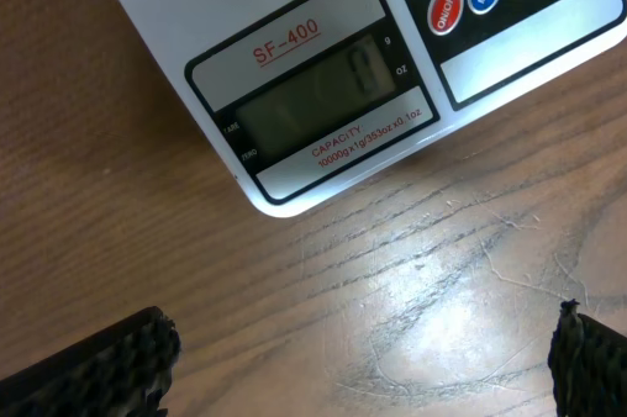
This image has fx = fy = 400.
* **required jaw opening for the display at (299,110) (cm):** 2.1
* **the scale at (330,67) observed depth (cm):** 13.2
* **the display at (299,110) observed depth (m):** 0.136
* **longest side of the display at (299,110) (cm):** 5.1
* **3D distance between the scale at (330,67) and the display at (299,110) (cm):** 1.8
